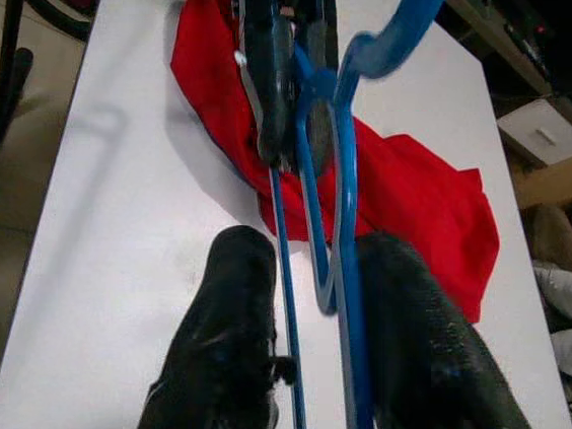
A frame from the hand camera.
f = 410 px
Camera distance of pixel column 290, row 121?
approximately 5.3 in
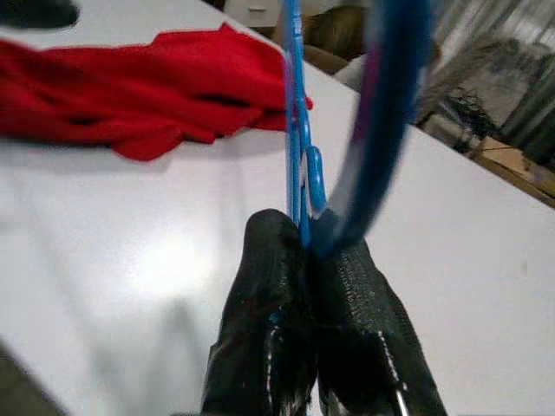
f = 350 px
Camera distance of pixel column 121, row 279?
approximately 8.7 in
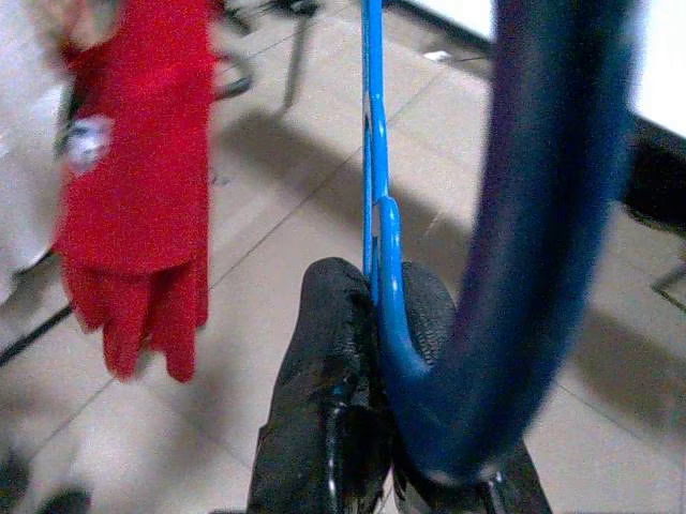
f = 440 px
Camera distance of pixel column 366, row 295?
approximately 2.9 in
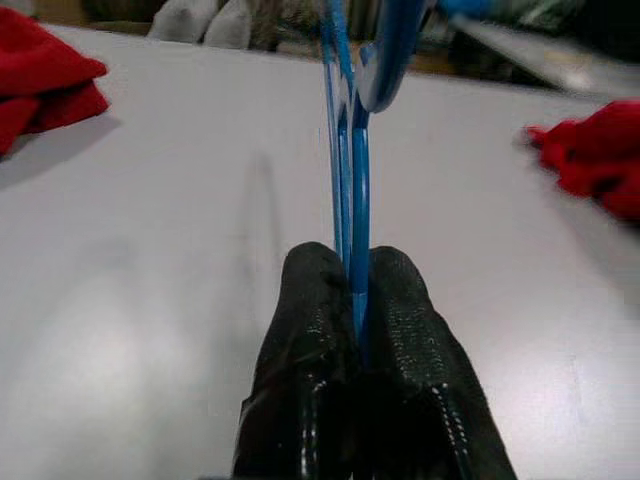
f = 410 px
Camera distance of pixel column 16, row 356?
approximately 6.8 in
